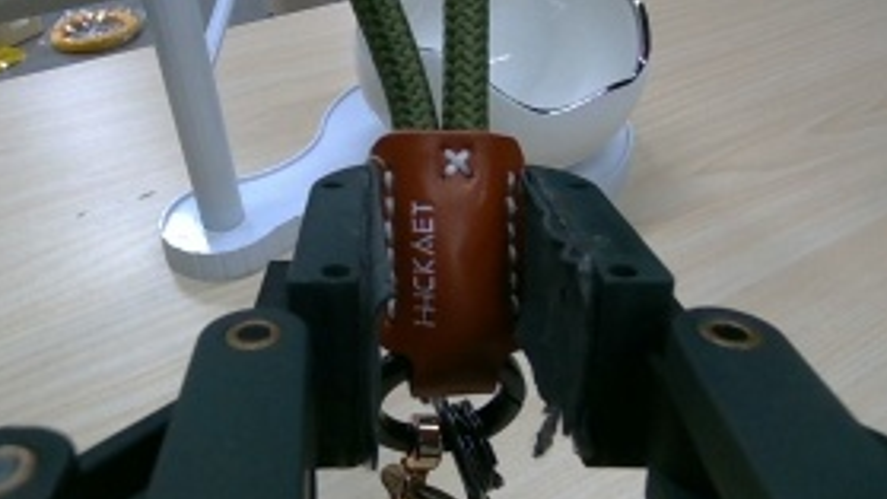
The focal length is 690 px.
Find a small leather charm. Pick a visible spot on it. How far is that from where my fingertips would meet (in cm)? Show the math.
Where the fingertips would meet: pixel (453, 221), depth ≈ 11.4 cm
Small leather charm: pixel (446, 170), depth ≈ 9.1 cm
Forward = object depth - fingertip depth = 9.1 - 11.4 = -2.3 cm
Right of the fingertips ≈ -0.3 cm
Down from the fingertips ≈ -0.8 cm
Distance = sqrt(forward^2 + right^2 + down^2) = sqrt((-2.3)^2 + (-0.3)^2 + (-0.8)^2) = 2.5 cm
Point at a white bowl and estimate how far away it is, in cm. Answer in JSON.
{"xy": [570, 46], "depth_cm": 36.5}
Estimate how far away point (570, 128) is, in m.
0.29
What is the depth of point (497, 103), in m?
0.28
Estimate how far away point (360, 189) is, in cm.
9.1
